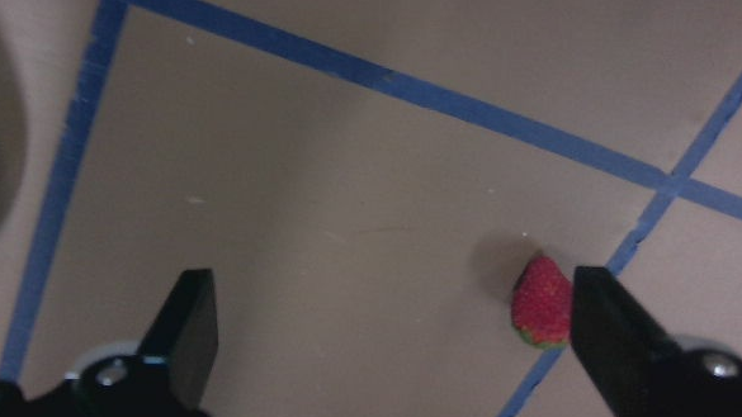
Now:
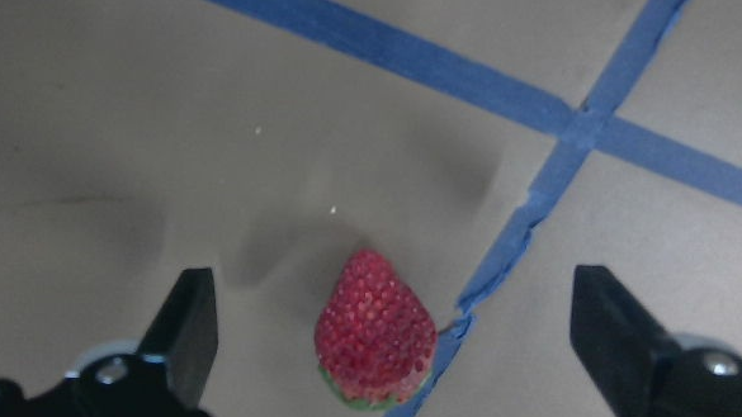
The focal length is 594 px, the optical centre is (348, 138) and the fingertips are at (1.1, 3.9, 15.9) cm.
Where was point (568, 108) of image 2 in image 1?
[663, 174]
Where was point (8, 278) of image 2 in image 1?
[338, 274]
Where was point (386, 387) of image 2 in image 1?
[560, 334]
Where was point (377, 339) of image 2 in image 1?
[557, 307]
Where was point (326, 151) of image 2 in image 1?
[525, 201]
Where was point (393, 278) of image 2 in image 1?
[560, 273]
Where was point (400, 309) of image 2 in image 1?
[567, 291]
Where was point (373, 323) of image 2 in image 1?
[554, 298]
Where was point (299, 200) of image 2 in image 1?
[507, 228]
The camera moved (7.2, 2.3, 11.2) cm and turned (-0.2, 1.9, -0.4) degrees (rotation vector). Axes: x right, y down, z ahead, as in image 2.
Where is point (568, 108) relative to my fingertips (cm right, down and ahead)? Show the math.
Match in image 1: (663, 174)
Lens distortion: small
With the camera's turn undone = (663, 174) rotated by (0.2, -1.9, 0.4) degrees = (638, 173)
Disparity in x = 638 - 568 = 70 px
Pixels from centre = 638 - 348 = 290 px
Depth = (focal length · move right - pixels from centre · move ahead) / disparity = (594 · 7.2 - 290 · 11.2) / 70 = (4276.8 - 3248) / 70 = 1028.8 / 70 = 14.7 cm
Right of the camera = (x - centre x) · depth / focal length = (568 - 348) · 14.7 / 594 = 5.4 cm
Down from the camera = (y - centre y) · depth / focal length = (108 - 138) · 14.7 / 594 = -0.7 cm
Offset = (right, down, depth) - fingertips = (5.4, -0.7, 14.7) - (1.1, 3.9, 15.9) = (4.3, -4.6, -1.2) cm
If I closed now, would that point be between the fingertips? no
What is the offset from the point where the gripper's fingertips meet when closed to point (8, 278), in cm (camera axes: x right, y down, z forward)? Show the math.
Match in image 1: (338, 274)
Lens distortion: small
With the camera's turn undone = (338, 274) rotated by (0.2, -1.9, 0.4) degrees = (317, 272)
Disparity in x = 317 - 8 = 309 px
Pixels from centre = 317 - 348 = -31 px
Depth = (focal length · move right - pixels from centre · move ahead) / disparity = (594 · 7.2 - (-31) · 11.2) / 309 = (4276.8 - (-347.2)) / 309 = 4624 / 309 = 15.0 cm
Right of the camera = (x - centre x) · depth / focal length = (8 - 348) · 15.0 / 594 = -8.6 cm
Down from the camera = (y - centre y) · depth / focal length = (278 - 138) · 15.0 / 594 = 3.5 cm
Offset = (right, down, depth) - fingertips = (-8.6, 3.5, 15.0) - (1.1, 3.9, 15.9) = (-9.7, -0.4, -0.9) cm
If I closed now, would that point be between the fingertips? no
